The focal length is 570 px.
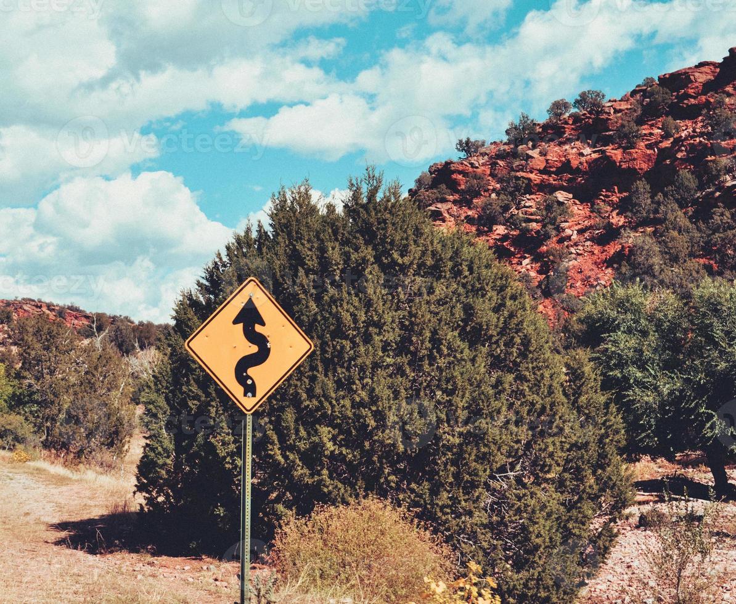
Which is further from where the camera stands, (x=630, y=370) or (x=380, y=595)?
(x=630, y=370)

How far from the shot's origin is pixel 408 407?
12.0m

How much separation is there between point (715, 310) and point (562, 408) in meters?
11.8

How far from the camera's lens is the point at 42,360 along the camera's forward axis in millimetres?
33875

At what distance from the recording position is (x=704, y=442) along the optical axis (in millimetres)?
21453

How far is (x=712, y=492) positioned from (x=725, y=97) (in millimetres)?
50922

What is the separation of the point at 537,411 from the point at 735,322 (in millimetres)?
12127

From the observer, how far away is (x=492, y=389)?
1315 centimetres

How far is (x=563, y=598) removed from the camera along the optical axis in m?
12.6

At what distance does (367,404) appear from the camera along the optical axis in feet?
39.1

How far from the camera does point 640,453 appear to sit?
76.2ft

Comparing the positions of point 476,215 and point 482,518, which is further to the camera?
point 476,215

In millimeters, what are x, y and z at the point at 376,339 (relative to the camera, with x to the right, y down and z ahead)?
(180, 807, 12406)

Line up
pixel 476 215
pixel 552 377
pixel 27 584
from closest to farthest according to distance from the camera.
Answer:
pixel 27 584, pixel 552 377, pixel 476 215

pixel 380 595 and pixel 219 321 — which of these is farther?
pixel 380 595

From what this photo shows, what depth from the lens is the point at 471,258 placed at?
14570 millimetres

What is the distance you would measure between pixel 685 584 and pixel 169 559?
11.2 metres

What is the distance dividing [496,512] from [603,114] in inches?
2220

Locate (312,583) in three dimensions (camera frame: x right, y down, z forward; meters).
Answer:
(-0.85, 4.29, 8.73)

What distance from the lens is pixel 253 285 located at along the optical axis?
20.3ft

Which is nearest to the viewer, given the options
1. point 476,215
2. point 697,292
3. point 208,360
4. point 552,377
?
point 208,360

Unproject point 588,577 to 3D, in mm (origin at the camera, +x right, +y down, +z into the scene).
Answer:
(5435, 6788, 14141)

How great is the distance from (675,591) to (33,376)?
3425cm
